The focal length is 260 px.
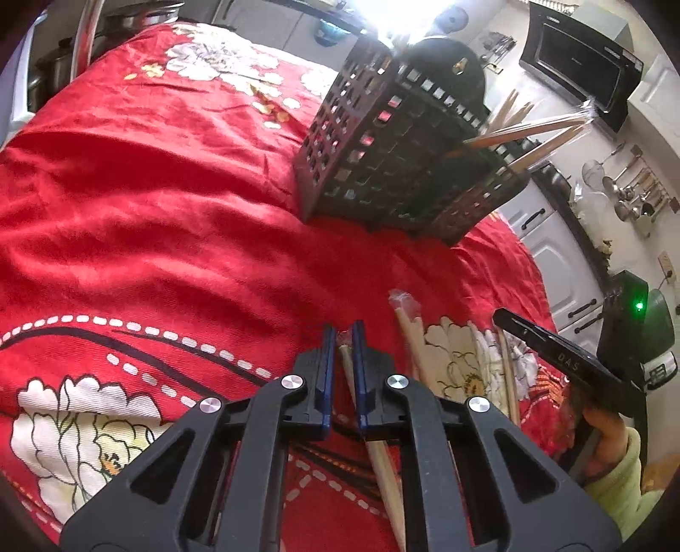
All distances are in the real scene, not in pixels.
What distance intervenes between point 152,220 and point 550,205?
1.107 metres

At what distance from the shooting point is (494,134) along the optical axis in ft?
0.419

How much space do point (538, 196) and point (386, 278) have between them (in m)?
0.992

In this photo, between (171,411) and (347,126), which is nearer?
(171,411)

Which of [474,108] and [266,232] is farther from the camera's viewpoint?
[474,108]

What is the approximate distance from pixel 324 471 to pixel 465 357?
13.6 centimetres

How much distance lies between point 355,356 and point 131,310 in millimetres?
97

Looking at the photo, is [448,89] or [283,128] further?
[283,128]

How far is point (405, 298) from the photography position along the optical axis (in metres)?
0.174

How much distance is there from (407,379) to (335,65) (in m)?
1.610

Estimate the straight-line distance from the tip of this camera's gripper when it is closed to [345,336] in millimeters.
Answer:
5

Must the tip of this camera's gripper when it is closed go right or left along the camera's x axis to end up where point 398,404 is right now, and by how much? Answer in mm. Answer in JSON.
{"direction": "right", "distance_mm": 18}

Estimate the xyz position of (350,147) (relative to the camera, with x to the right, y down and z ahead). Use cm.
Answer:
(0.6, -6.8, 13.4)

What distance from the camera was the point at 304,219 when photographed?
6.58 inches

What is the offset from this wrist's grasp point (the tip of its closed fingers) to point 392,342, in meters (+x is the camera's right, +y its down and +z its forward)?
(0.032, 0.008, 0.018)

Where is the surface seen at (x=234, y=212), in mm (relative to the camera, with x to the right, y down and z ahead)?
(-58, -32, 135)

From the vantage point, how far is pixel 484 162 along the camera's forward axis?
16.0 cm

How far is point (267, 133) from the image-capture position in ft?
0.660

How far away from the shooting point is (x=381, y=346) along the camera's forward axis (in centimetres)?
14.3

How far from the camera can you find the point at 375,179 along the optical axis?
162 mm

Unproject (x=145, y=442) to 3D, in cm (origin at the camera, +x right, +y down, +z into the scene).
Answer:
(-7.4, 6.5, 6.2)

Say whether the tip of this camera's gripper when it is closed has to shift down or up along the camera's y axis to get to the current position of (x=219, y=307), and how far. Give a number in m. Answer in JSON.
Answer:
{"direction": "up", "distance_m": 0.018}

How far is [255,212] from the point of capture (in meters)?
0.144

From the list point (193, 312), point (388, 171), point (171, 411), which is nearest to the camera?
point (171, 411)

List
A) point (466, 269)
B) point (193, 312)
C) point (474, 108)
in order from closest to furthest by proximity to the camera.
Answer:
point (193, 312) < point (474, 108) < point (466, 269)

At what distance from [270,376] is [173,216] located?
0.095 m

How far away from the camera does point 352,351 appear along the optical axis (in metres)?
0.099
